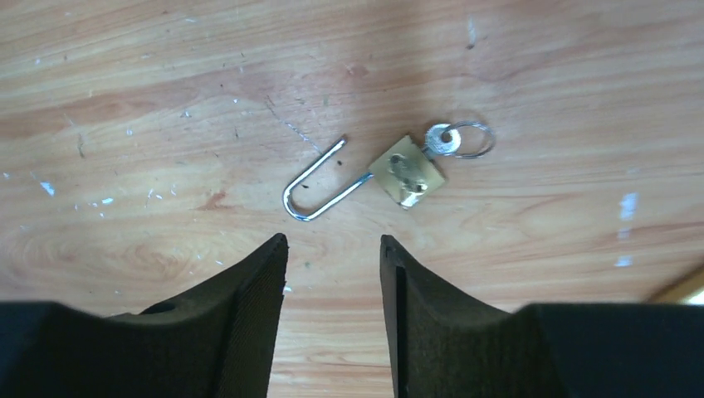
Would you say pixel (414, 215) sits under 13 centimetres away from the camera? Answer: No.
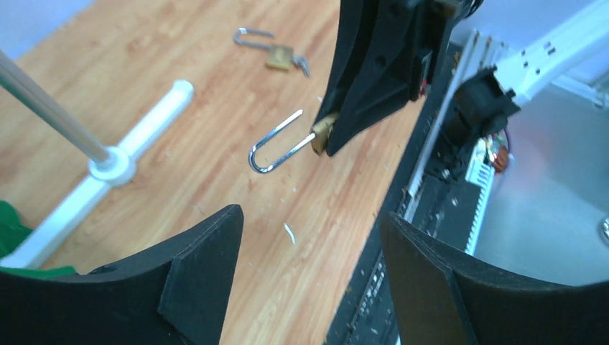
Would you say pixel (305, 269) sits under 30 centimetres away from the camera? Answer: No.
